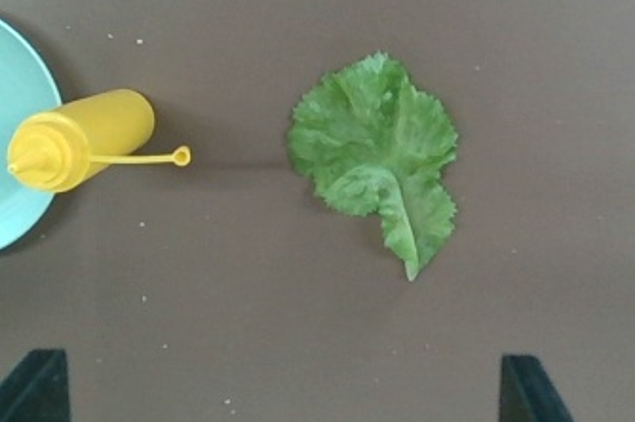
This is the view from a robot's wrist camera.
Prompt: If the robot clears objects from left to right in the image, which does it pick first, the crinkled green lettuce leaf or the yellow squeeze bottle @ (78, 139)?
Response: the yellow squeeze bottle

Prompt: If a tape measure were stretched from the yellow squeeze bottle @ (78, 139) to the crinkled green lettuce leaf, which way would it unroll in the image, left or right?
Response: right

